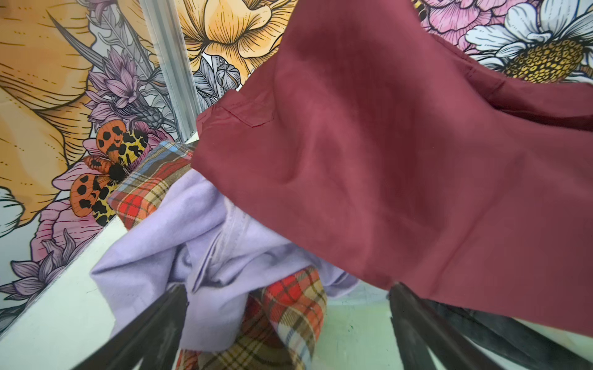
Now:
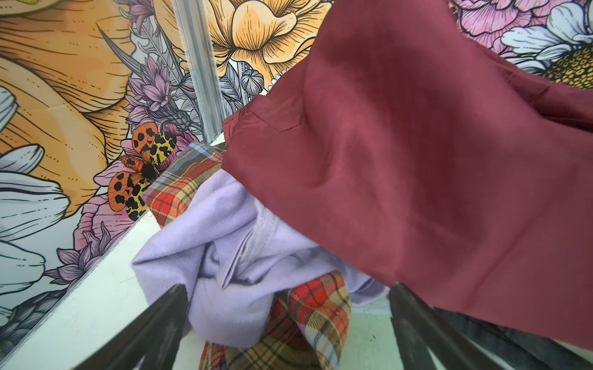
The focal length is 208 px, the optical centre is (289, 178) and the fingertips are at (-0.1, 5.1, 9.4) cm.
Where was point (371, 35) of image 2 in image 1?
[337, 28]
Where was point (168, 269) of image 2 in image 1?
[134, 276]
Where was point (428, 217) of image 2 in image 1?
[394, 208]
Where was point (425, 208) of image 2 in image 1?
[391, 200]
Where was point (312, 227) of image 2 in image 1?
[283, 224]
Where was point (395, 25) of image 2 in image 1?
[358, 18]
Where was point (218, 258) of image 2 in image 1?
[191, 260]
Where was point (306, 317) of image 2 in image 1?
[279, 315]
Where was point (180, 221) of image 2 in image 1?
[146, 224]
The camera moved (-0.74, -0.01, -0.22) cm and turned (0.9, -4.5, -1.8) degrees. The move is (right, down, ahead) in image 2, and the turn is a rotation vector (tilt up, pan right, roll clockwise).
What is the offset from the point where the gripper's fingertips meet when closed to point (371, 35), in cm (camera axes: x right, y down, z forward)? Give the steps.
Match in image 1: (337, 28)
Lens distortion: small
With the camera's turn undone = (337, 28) rotated by (-0.9, 4.5, 1.8) degrees = (359, 31)
Shift in x = 359 − 371 = -12 px
Pixels from centre = 359 − 289 = 70 px
Depth = (focal length × move right − pixels from centre × move ahead) / shift = (208 × (-0.74) − 70 × (-0.22)) / (-12) = (-153.92 − (-15.4)) / (-12) = -138.52 / (-12) = 11.5 cm
Right of the camera ≈ 4.6 cm
Down from the camera ≈ -7.3 cm
Offset = (right, down, depth) − fingertips = (4.6, -7.3, 11.5) − (-0.1, 5.1, 9.4) = (4.7, -12.4, 2.1) cm
Would the fingertips close on that exact spot? no
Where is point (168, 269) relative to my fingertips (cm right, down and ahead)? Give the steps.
Match in image 1: (134, 276)
Lens distortion: small
With the camera's turn undone = (134, 276) rotated by (-0.9, 4.5, 1.8) degrees = (154, 270)
Shift in x = 154 − 168 = -14 px
Pixels from centre = 154 − 289 = -135 px
Depth = (focal length × move right − pixels from centre × move ahead) / shift = (208 × (-0.74) − (-135) × (-0.22)) / (-14) = (-153.92 − 29.7) / (-14) = -183.62 / (-14) = 13.1 cm
Right of the camera ≈ -7.6 cm
Down from the camera ≈ 5.4 cm
Offset = (right, down, depth) − fingertips = (-7.6, 5.4, 13.1) − (-0.1, 5.1, 9.4) = (-7.5, 0.3, 3.7) cm
Would the fingertips close on that exact spot? no
